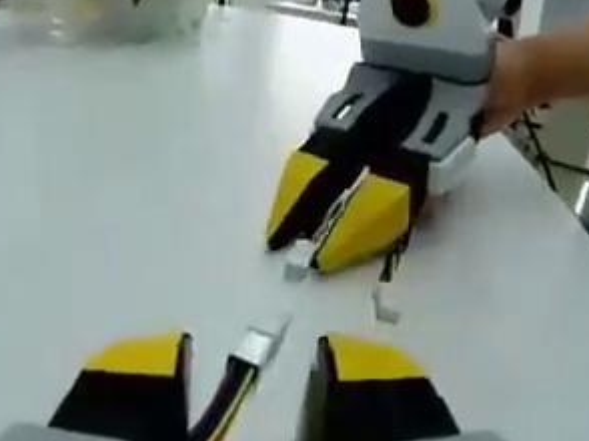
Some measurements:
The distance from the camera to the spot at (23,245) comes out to 0.152 m.
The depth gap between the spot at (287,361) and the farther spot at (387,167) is 0.055 m.
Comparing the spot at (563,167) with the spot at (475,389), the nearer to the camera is the spot at (475,389).
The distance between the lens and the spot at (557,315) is 0.173 m.
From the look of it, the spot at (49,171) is 0.207 m from the camera.
